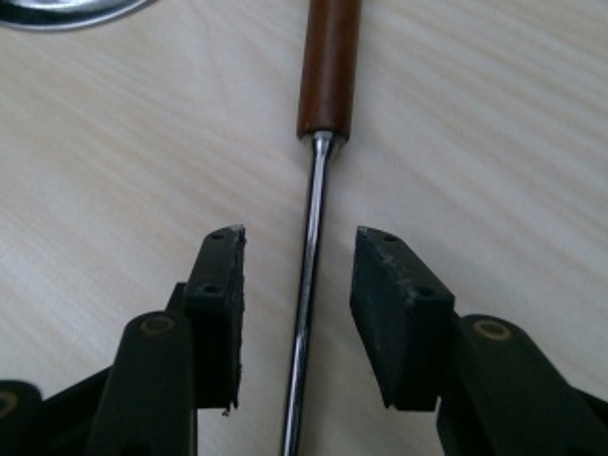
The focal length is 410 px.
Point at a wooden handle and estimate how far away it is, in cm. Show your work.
Position in the image: (333, 33)
Endpoints: (304, 67), (353, 71)
Apparent size = √((353 − 304)² + (71 − 67)²) = 49 px
Real size ≈ 1.6 cm
Distance from the camera = focal length × real size ÷ apparent size = 410 × 1.6 ÷ 49 = 13.4 cm
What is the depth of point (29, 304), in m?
0.15
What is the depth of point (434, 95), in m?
0.14
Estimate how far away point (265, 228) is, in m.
0.14
